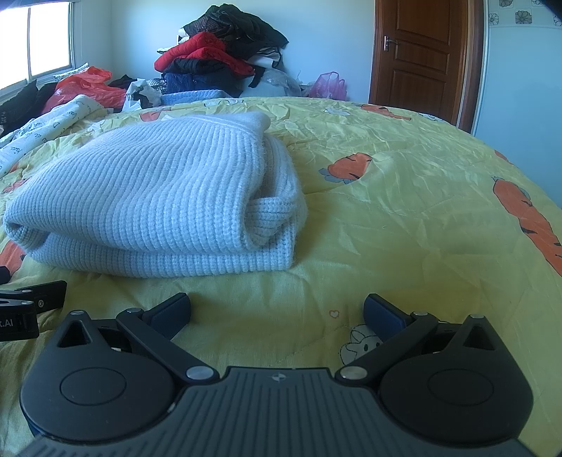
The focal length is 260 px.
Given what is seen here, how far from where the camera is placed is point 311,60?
191.1cm

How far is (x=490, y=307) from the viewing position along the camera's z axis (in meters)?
0.13

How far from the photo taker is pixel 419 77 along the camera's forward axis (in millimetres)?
1786

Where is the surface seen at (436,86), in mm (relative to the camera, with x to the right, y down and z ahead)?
(1471, -1355, 1790)

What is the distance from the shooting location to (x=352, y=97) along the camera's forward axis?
2047 millimetres

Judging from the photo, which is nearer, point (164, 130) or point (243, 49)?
point (164, 130)

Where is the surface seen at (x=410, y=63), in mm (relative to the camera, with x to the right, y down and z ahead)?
(1189, -1508, 1724)

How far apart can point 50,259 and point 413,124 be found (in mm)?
645

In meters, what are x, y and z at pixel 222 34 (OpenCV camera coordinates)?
(-0.372, -1.403, 1.424)

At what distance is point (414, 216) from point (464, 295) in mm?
94

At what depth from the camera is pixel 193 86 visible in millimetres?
1410

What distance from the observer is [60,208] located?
0.13 m

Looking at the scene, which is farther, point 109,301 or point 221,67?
point 221,67

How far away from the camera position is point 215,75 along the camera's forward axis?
4.735ft

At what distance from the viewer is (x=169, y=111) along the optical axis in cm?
58.0

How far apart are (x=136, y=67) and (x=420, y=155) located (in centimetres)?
290.8

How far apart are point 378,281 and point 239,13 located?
2.21 m

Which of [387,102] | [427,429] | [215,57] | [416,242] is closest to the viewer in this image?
[427,429]

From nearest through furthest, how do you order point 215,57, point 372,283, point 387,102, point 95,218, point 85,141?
1. point 95,218
2. point 372,283
3. point 85,141
4. point 215,57
5. point 387,102

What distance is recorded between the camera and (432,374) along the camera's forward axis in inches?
1.99

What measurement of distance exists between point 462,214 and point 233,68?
5.838 feet

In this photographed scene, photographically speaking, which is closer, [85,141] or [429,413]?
[429,413]

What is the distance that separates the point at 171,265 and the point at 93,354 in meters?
0.10
